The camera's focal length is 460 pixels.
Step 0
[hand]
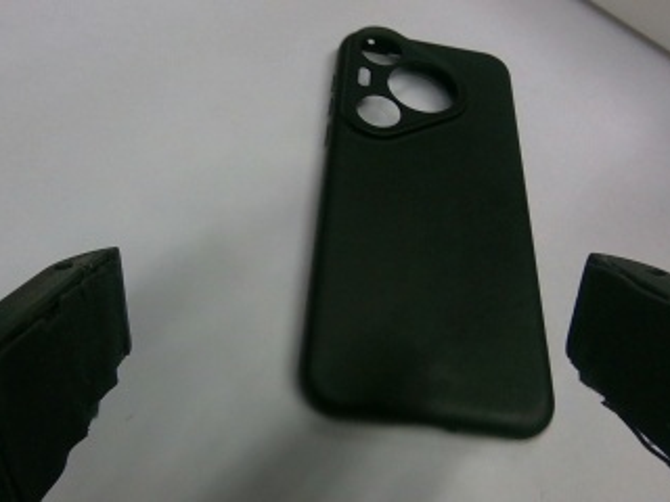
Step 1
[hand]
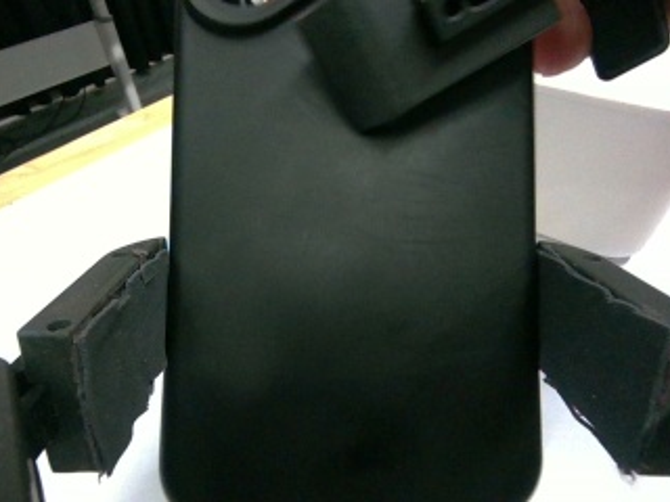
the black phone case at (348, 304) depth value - 8.6 cm
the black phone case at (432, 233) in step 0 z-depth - 16.1 cm
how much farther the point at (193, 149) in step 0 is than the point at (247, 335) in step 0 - 2.9 cm
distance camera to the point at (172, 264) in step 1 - 8.7 cm
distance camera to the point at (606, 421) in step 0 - 15.1 cm
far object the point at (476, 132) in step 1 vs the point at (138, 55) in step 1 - the point at (138, 55) in step 1
